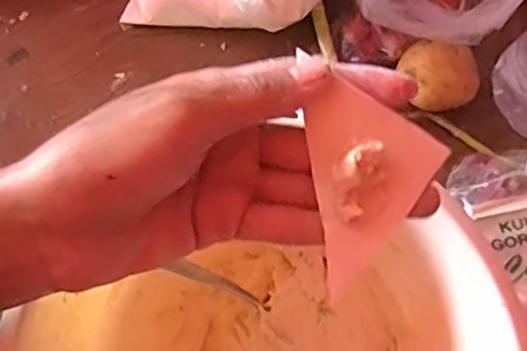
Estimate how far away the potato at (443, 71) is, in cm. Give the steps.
Edge pixels: (396, 69), (478, 69)
True size ~ 5.7 cm
Size in pixels = 478 - 396 = 82 px
Focal length ~ 580 px
Distance from the camera = focal length * true size / size in pixels = 580 * 5.7 / 82 = 40.3 cm
